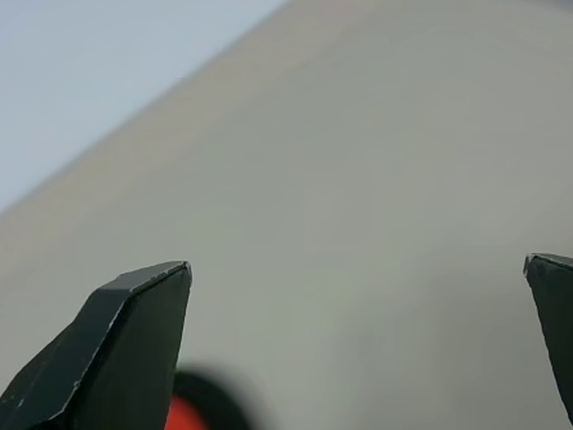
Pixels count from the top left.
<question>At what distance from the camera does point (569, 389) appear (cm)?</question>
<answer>Around 8.6 centimeters</answer>
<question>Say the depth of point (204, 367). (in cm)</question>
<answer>Around 26.7 centimeters</answer>
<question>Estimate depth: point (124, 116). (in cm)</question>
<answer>Around 60.9 centimeters</answer>
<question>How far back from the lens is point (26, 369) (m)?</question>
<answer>Around 0.065 meters</answer>
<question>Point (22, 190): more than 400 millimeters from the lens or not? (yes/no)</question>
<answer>Yes</answer>
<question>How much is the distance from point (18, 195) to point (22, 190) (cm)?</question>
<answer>Around 0.8 centimeters</answer>
